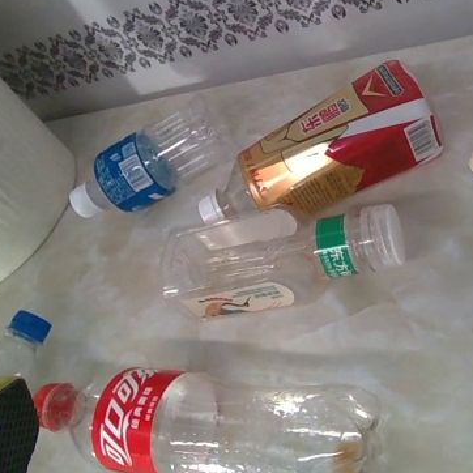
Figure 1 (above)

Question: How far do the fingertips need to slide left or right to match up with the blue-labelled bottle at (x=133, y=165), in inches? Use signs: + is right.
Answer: -5.1

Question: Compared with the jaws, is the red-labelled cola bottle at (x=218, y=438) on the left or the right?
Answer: left

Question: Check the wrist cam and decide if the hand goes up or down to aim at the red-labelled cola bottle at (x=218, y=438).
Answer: down

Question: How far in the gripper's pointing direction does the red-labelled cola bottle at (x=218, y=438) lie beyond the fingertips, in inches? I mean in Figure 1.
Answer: 5.2

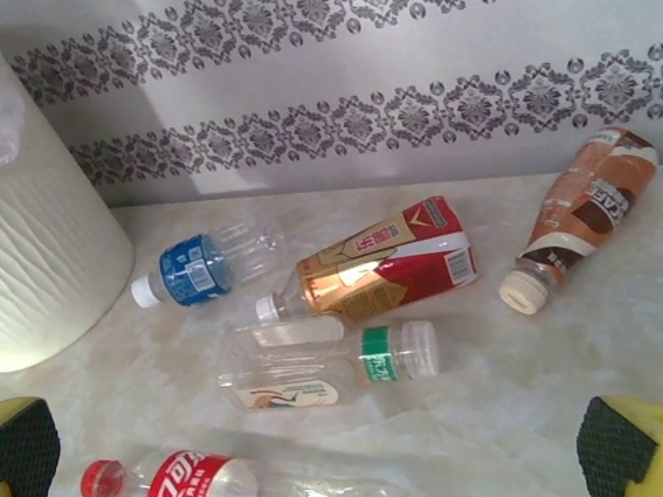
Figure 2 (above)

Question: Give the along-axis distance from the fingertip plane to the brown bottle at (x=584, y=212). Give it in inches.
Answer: 11.5

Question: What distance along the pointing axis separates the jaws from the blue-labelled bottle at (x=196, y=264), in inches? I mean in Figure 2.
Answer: 14.8

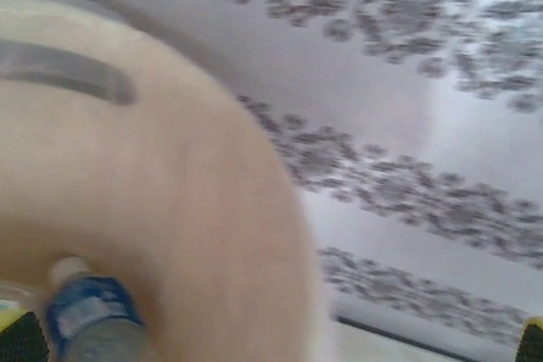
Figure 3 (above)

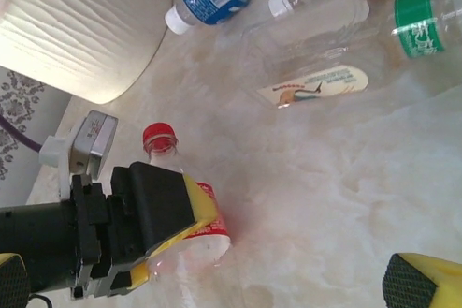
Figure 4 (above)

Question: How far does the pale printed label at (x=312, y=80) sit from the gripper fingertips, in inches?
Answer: 7.4

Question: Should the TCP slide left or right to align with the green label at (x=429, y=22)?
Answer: right

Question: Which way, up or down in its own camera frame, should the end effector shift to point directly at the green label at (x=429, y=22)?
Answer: up

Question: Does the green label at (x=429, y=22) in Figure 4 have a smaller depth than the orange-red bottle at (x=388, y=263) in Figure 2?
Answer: yes

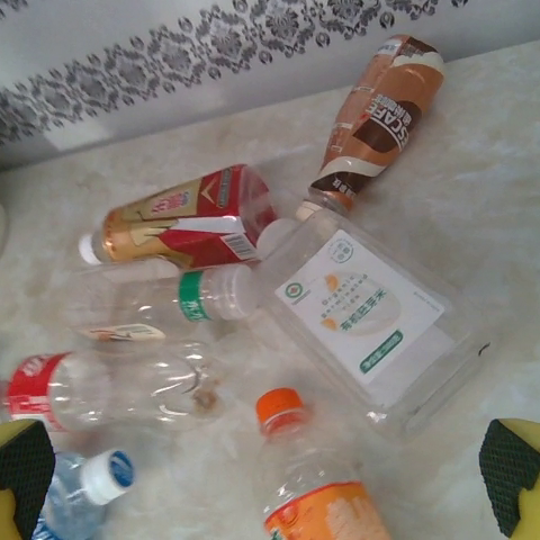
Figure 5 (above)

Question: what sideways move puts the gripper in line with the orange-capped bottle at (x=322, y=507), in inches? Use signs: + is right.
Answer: +1.1

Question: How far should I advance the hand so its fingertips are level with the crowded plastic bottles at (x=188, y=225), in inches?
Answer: 9.9

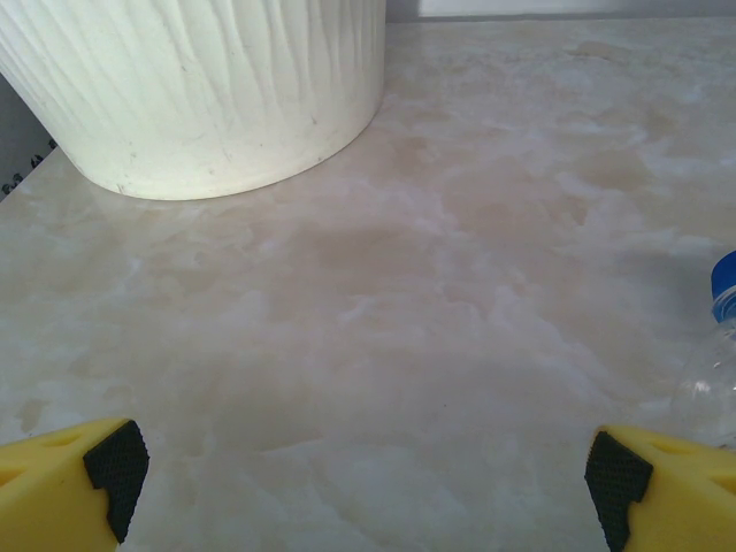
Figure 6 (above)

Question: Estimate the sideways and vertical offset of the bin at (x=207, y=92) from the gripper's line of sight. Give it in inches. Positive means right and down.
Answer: [-2.8, -2.3]

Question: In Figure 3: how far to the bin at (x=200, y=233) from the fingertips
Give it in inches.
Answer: 7.5

